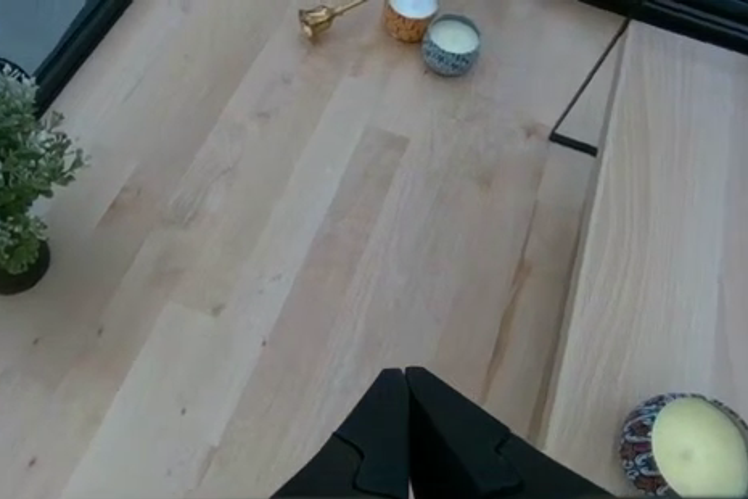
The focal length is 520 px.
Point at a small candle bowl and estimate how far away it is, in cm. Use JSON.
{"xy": [451, 61], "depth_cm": 55.6}
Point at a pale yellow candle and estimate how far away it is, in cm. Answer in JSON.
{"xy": [702, 453], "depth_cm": 26.0}
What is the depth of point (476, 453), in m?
0.069
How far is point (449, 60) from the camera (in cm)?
55.5
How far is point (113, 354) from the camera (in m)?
0.431
